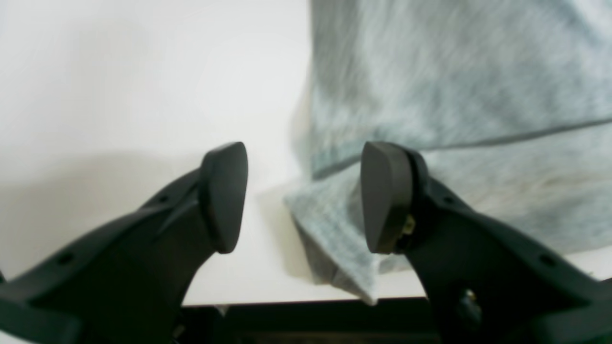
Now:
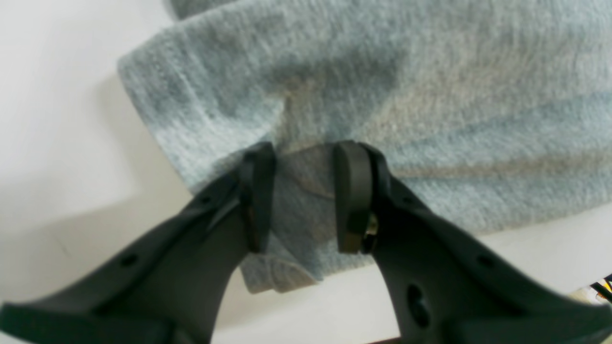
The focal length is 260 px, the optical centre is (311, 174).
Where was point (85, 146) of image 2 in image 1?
[208, 128]
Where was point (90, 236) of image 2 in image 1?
hidden
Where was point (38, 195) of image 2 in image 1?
[158, 155]
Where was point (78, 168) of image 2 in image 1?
[197, 142]
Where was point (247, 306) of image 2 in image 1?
[288, 272]
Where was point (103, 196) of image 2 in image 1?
hidden
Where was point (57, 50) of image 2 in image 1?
[213, 62]
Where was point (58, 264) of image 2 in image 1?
hidden
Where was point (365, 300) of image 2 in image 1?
[378, 285]
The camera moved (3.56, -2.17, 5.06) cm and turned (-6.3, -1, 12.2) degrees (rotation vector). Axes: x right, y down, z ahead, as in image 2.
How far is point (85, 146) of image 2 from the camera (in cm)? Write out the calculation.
In image 1: (208, 128)
Lens distortion: small
Without the rotation = (208, 128) rotated by (6.3, 1, -12.2) degrees = (201, 121)
Shift in x = 201 - 85 = 116 px
Pixels from centre = 201 - 311 = -110 px
Depth = (focal length × move right - pixels from centre × move ahead) / shift = (260 × 3.56 - (-110) × 5.06) / 116 = (925.6 - (-556.6)) / 116 = 1482.2 / 116 = 12.8 cm
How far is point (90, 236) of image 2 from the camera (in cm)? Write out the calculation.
In image 1: hidden, so can't triangulate
Depth by eye ≈ 13.9 cm
